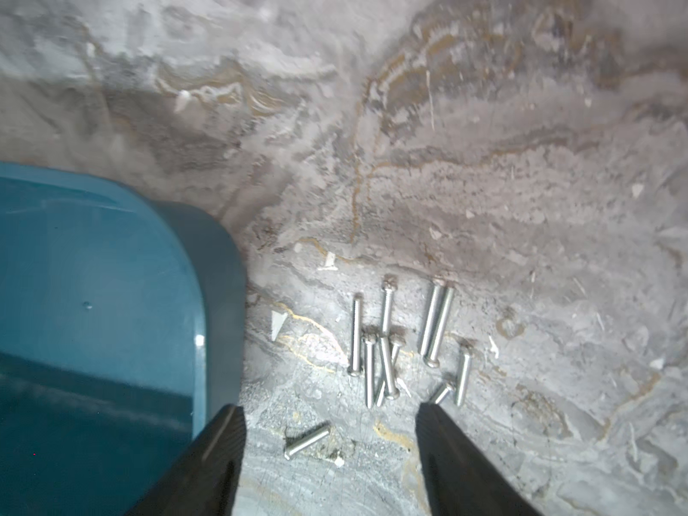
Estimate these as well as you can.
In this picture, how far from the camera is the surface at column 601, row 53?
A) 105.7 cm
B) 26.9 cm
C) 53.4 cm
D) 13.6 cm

D

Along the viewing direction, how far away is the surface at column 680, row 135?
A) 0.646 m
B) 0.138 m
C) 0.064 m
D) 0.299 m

B

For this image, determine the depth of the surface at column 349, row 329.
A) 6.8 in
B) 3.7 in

A

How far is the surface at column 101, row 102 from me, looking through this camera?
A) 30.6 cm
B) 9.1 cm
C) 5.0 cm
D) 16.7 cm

D

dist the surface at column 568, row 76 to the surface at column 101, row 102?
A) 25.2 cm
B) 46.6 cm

A

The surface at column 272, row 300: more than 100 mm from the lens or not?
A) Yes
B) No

A

